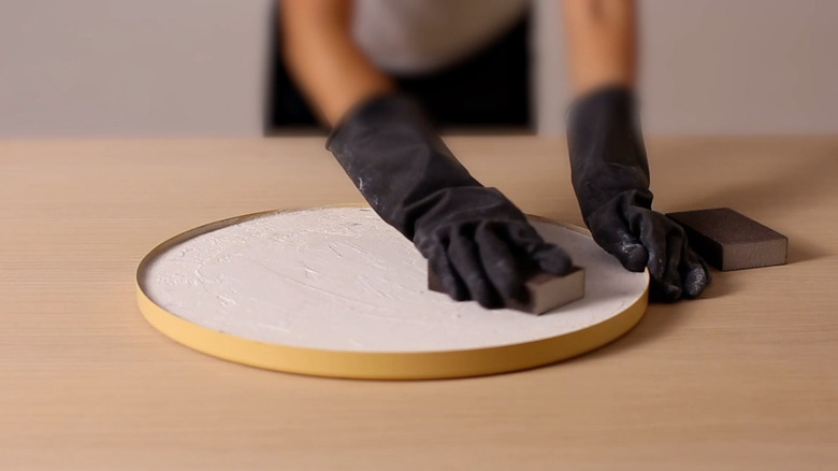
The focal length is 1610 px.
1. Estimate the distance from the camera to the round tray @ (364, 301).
About 4.0 feet.
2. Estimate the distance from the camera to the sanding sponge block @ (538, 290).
About 3.8 feet.
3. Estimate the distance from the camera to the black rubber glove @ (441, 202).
About 4.2 feet.
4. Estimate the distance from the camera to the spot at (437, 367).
About 3.6 feet.
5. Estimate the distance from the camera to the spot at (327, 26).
About 4.6 feet.
